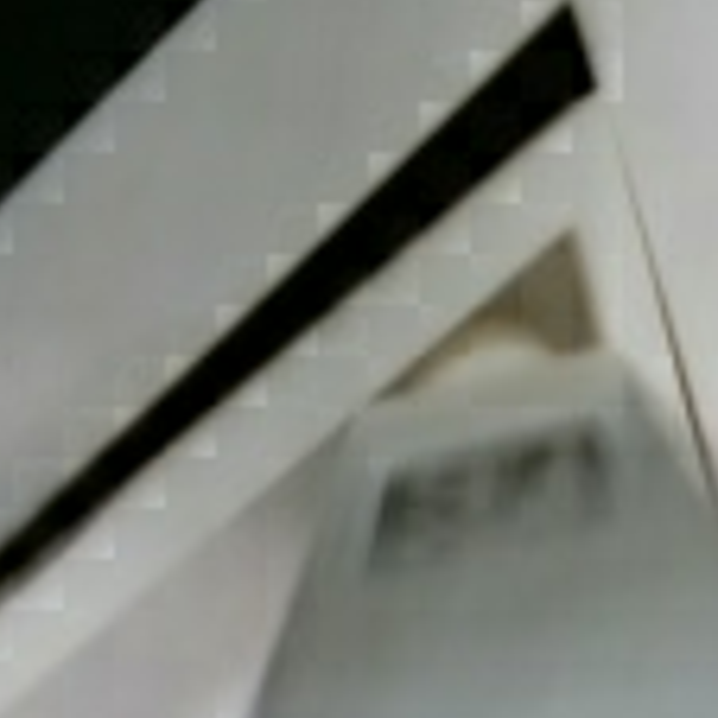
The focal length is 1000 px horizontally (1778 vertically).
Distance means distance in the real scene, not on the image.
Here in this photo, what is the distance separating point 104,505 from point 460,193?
0.048 metres

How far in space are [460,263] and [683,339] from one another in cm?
2.6

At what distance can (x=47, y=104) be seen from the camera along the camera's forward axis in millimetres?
153

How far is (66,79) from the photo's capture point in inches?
5.97

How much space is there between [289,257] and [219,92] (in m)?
0.013

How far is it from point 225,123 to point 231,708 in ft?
0.164

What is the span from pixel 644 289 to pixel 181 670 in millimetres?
74

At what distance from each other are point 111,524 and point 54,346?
0.045 feet

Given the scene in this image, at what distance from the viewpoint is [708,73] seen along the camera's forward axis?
0.354 ft

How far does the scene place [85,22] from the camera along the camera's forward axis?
0.494 ft

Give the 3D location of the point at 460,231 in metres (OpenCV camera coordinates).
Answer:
(0.012, -0.008, 0.114)

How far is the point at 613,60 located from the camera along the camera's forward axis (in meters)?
0.110

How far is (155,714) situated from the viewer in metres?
0.149

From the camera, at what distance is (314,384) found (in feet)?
0.386

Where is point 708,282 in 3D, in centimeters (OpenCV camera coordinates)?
(3.9, -0.5, 10.9)

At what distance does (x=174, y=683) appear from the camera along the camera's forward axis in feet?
0.483

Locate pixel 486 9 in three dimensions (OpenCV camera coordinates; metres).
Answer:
(0.014, -0.022, 0.112)

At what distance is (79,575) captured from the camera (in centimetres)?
12.8
